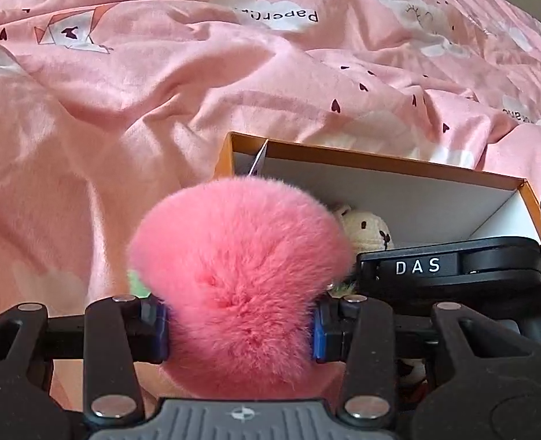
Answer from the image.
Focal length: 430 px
depth from camera for the spot at <119, 142>
a. 344 mm
b. 3469 mm
c. 1606 mm
d. 743 mm
a
depth from camera for the spot at <198, 124>
a. 383 mm
b. 1930 mm
c. 656 mm
d. 1125 mm
a
depth from camera for the spot at <3, 66>
a. 283 mm
b. 573 mm
a
depth from camera for the spot at <396, 81>
a. 543 mm
b. 275 mm
a
depth from camera for the spot at <405, 0>
a. 728 mm
b. 1351 mm
c. 212 mm
d. 393 mm
a
depth from camera for the spot at <530, 292>
a. 533 mm
b. 164 mm
c. 296 mm
b
